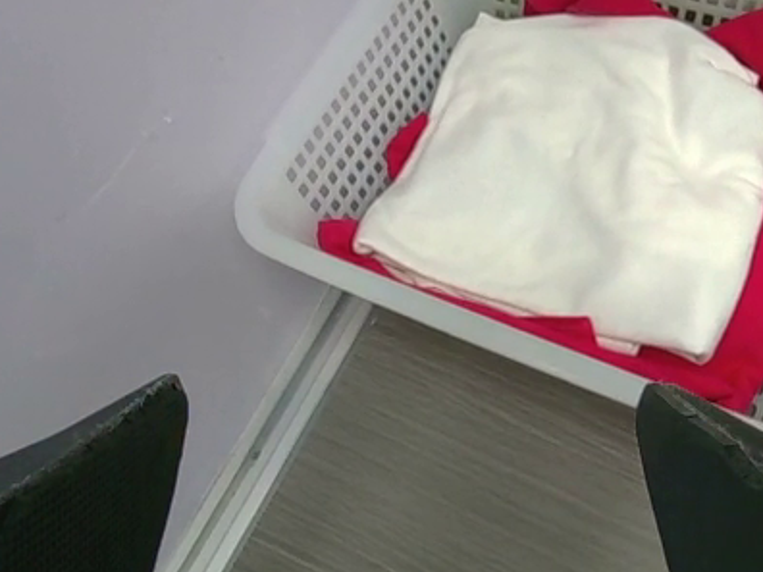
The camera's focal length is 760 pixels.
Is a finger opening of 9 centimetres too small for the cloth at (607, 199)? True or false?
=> True
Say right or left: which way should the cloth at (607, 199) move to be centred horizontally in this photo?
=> Left
